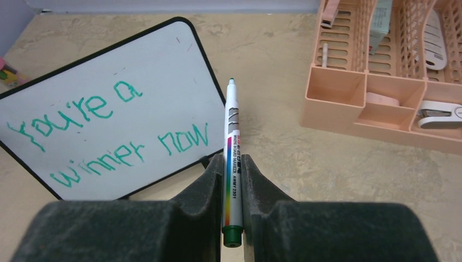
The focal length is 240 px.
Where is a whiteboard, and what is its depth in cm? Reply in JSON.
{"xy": [113, 122], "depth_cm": 33.1}
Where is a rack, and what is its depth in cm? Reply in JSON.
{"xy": [353, 114], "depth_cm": 34.9}
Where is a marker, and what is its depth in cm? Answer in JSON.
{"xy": [231, 220], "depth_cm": 10.9}
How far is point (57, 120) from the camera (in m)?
0.312
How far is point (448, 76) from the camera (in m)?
0.414
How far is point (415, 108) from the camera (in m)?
0.344
